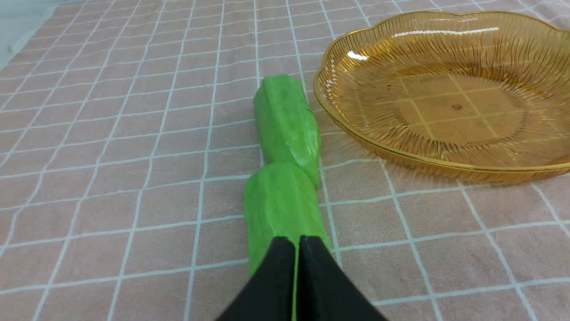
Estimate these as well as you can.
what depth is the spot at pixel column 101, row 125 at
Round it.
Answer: 40 cm
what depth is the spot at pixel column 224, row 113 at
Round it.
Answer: 39 cm
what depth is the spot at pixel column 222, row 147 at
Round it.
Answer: 35 cm
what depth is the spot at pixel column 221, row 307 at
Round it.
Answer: 24 cm
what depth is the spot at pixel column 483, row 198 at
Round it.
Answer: 28 cm
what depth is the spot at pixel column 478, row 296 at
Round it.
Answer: 23 cm
